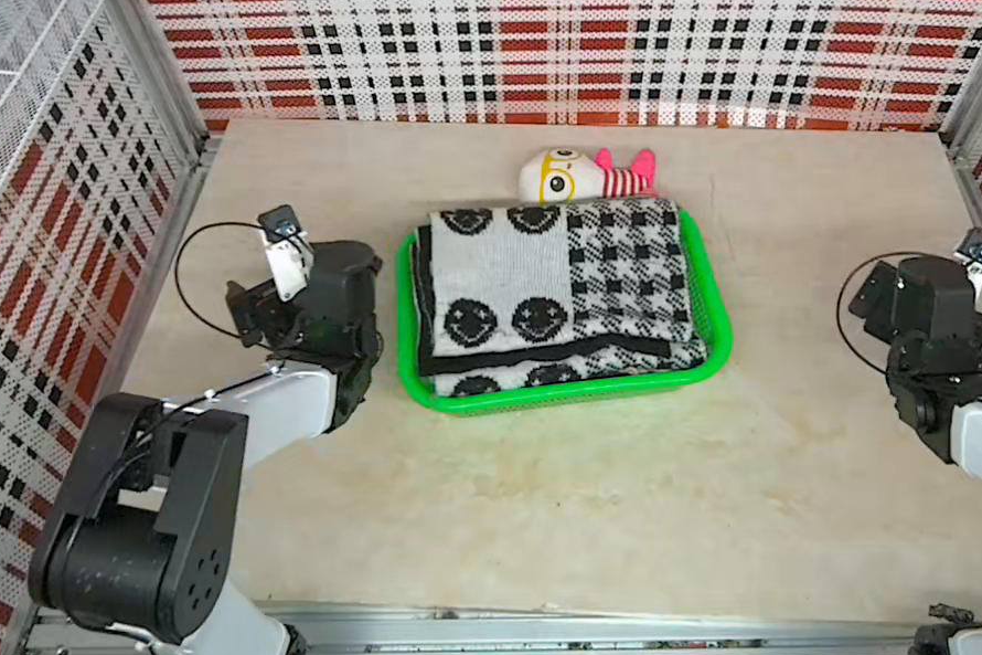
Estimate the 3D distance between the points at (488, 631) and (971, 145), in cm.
98.3
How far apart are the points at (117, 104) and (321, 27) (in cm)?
29.0
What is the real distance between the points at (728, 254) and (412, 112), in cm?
53.6
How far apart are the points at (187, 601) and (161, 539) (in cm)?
3.8
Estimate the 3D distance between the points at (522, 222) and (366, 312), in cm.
25.8
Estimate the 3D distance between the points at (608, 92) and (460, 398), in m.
0.590
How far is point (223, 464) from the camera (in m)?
0.479
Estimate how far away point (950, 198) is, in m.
1.168
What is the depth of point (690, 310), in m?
0.918
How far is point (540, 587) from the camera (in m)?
0.832
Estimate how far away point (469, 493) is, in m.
0.892
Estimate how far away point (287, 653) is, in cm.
65.6
